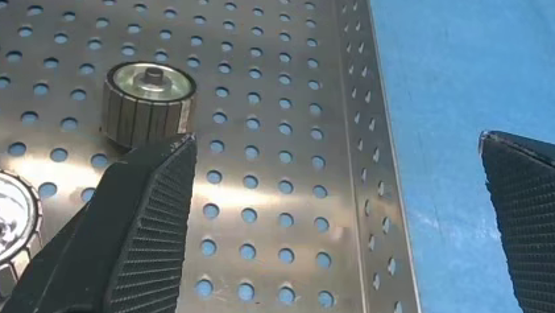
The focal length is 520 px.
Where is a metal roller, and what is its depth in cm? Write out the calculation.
Location: (149, 97)
Opposite edges: (103, 104), (193, 104)
Size in pixels = 193 - 103 = 90 px
Real size ≈ 3.6 cm
Distance = focal length × real size / size in pixels = 520 × 3.6 / 90 = 20.8 cm
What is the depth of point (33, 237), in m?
0.170
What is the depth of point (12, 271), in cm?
16.6
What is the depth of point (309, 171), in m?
0.242
